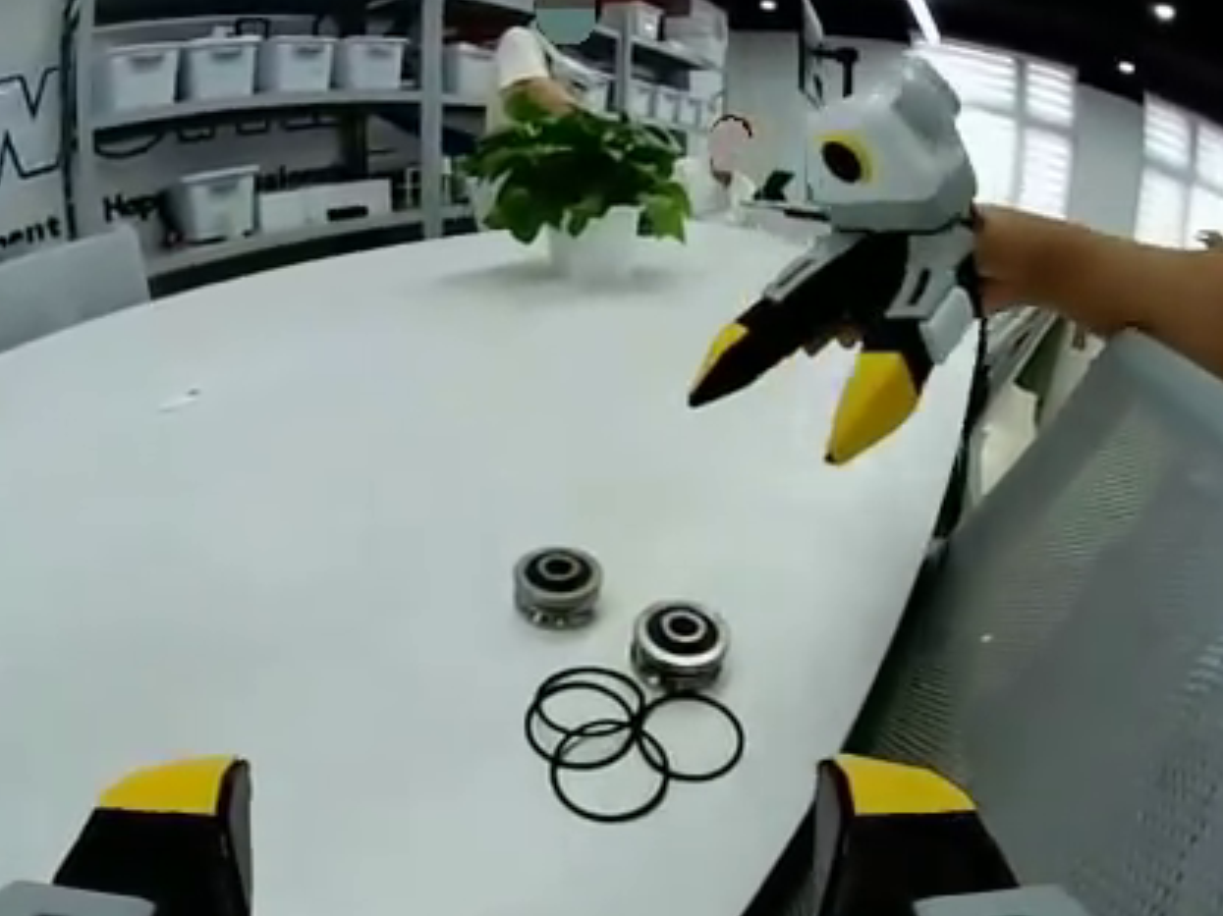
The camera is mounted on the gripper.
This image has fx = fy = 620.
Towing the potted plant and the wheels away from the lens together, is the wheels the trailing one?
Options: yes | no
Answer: yes
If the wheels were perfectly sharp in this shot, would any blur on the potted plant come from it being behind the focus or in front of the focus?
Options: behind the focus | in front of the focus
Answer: behind the focus
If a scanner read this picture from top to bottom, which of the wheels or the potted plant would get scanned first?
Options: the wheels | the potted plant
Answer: the potted plant
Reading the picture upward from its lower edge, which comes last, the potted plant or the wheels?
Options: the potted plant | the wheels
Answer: the potted plant
